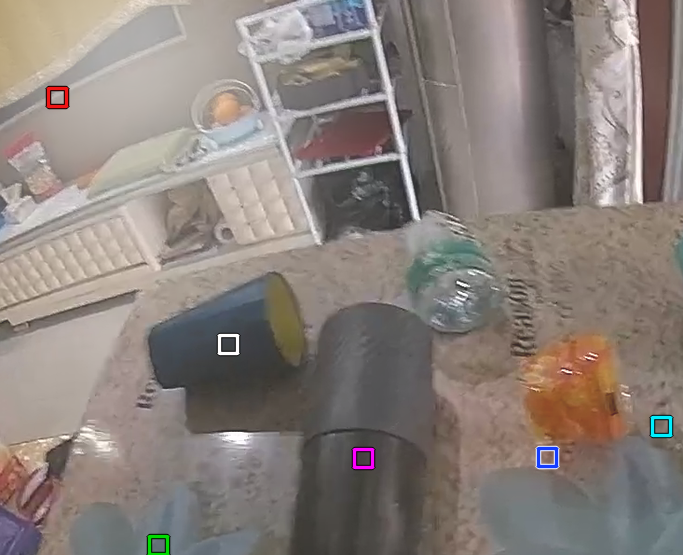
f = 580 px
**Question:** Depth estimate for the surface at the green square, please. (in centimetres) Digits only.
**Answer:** 36.1

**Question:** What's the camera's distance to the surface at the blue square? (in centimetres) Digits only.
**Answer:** 32.7

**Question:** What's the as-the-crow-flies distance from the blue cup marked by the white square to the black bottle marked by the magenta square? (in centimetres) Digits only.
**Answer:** 16.9

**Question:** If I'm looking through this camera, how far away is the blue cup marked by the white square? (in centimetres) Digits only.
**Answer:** 41.8

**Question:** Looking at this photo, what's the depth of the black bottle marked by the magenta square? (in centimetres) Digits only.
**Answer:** 28.6

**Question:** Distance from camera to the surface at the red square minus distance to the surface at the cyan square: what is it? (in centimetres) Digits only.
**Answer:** 156.4

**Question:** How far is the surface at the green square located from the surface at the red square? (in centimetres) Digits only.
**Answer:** 199.4

